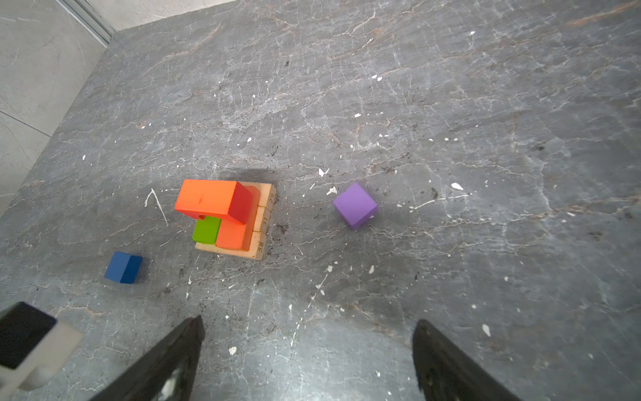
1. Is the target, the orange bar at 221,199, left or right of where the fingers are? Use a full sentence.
Relative to the gripper, the orange bar at 221,199 is on the left.
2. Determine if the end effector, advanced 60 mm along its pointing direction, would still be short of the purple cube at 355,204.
yes
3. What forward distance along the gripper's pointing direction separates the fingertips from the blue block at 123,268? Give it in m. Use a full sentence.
In the gripper's forward direction, the gap from the tips to the blue block at 123,268 measures 0.137 m.
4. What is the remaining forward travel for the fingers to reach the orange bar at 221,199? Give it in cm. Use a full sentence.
Moving straight along its axis, the tool tip reaches the level of the orange bar at 221,199 after 11.3 cm.
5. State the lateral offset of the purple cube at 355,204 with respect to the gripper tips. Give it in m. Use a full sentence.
The left/right gap between the gripper fingers and the purple cube at 355,204 measures 0.045 m right.
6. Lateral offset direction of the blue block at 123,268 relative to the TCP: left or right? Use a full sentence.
Relative to the gripper, the blue block at 123,268 is on the left.
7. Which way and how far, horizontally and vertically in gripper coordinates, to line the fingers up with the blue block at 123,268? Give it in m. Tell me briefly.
The gripper should go 0.208 m left and 0.092 m down.
